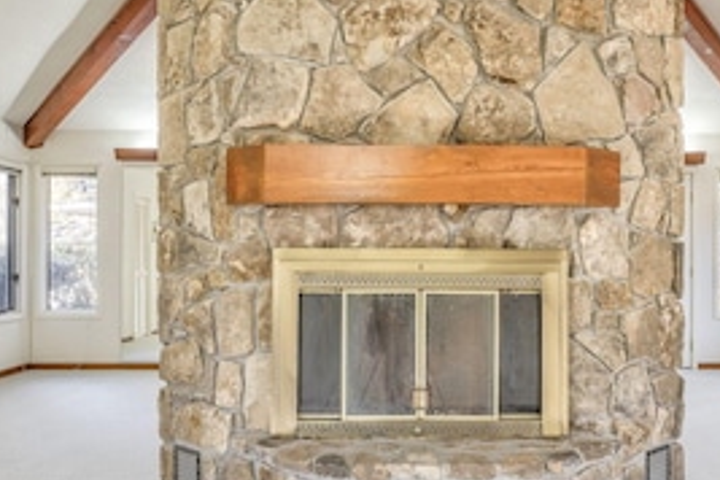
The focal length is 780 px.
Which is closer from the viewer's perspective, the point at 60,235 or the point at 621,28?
the point at 621,28

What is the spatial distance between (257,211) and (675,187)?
5.65 feet

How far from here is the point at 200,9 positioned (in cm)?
322

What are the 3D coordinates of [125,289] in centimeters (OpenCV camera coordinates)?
(-206, 45, 720)

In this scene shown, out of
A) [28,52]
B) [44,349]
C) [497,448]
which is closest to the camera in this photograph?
[497,448]

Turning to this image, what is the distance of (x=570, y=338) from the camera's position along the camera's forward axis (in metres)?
2.95

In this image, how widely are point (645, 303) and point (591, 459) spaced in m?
0.71

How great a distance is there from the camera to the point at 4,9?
526 centimetres

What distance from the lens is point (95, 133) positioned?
7176 mm

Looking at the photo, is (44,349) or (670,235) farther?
(44,349)

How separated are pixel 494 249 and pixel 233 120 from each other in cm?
112

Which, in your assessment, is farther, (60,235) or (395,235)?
(60,235)

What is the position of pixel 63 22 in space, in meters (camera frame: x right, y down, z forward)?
(-2.07, -1.53, 5.78)

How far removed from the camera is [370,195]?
280 centimetres

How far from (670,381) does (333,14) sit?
2.02 meters

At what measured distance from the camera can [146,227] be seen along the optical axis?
7642 mm

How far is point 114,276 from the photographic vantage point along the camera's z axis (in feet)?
23.4

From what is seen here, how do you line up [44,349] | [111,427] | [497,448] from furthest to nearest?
[44,349], [111,427], [497,448]

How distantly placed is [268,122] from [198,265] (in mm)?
648

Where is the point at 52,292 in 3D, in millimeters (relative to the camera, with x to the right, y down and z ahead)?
(-2700, 473, 7259)

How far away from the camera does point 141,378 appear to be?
660cm

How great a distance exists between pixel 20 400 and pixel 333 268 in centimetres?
370

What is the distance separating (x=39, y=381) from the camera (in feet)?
21.3
